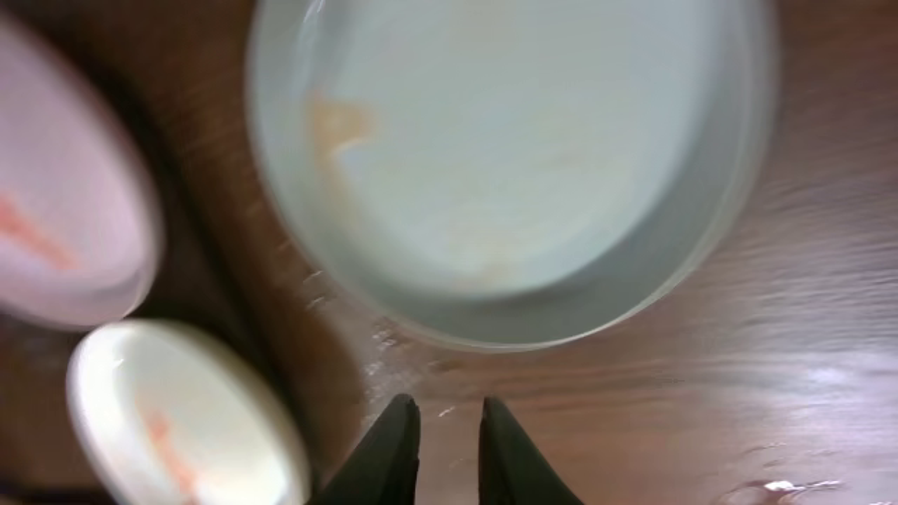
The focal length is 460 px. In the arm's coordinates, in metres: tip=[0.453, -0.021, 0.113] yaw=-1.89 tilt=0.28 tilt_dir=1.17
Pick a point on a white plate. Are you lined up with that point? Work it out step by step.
White plate: at (188, 436)
Spot straight below the gripper: (520, 228)
Offset right in the image ≈ -0.219 m
Offset up in the image ≈ -0.177 m
Image right, in the arm's axes = (cos(yaw), sin(yaw)) = (cos(-1.89), sin(-1.89)) = (-0.314, -0.949)
Image up, in the arm's axes = (-sin(yaw), cos(yaw)) = (0.949, -0.314)
Move = offset right × image right + offset up × image up = -0.219 × (-0.314, -0.949) + (-0.177) × (0.949, -0.314) = (-0.099, 0.263) m
Target = tip + move = (0.453, -0.021) + (-0.099, 0.263) = (0.354, 0.242) m
Length of the move = √((-0.099)² + 0.263²) = 0.281 m
Lined up (within 0.02 m)? 0.281 ≥ 0.02, so no
